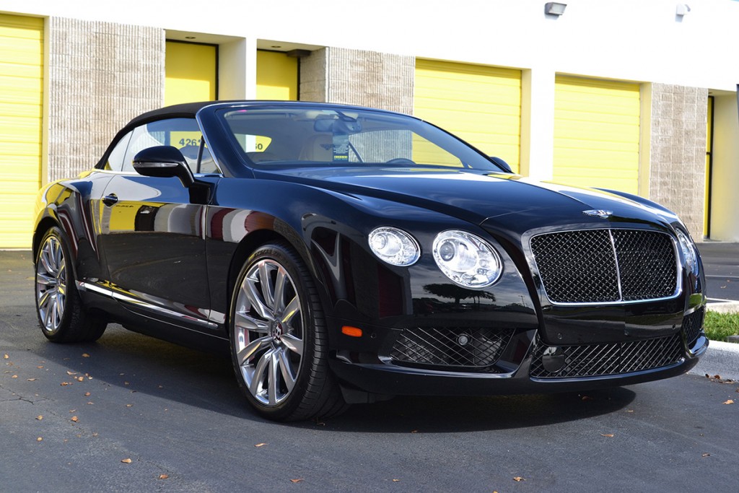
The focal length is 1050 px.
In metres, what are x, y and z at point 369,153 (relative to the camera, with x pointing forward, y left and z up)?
(5.44, 0.00, 0.48)

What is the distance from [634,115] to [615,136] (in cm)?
76

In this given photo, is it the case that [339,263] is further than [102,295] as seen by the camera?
No

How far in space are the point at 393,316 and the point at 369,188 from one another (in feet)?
2.13

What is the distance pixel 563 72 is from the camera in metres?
20.5

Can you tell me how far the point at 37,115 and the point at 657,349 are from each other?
12945mm

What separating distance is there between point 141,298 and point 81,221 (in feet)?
2.95

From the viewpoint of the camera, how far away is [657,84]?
2216 cm

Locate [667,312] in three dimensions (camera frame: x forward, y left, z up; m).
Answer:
(4.41, -1.24, -0.27)

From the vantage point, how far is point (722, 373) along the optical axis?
5918 mm

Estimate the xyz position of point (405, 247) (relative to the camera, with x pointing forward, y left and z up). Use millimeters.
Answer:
(4059, -140, -3)

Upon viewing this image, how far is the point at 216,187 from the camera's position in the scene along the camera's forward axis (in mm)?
4980

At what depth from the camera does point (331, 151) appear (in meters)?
5.37

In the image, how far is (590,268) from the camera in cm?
423

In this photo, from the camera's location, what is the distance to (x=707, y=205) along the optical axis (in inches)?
944

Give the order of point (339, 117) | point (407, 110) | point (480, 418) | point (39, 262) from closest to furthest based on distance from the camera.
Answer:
point (480, 418), point (339, 117), point (39, 262), point (407, 110)

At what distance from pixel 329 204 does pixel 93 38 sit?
12384 millimetres

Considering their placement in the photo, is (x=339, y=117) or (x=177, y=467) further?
(x=339, y=117)

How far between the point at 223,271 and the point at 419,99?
14.5 metres

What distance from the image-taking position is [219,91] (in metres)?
17.3

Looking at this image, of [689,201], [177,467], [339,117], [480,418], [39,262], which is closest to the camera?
[177,467]

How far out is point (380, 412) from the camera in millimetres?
4723

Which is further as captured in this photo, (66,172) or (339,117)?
(66,172)
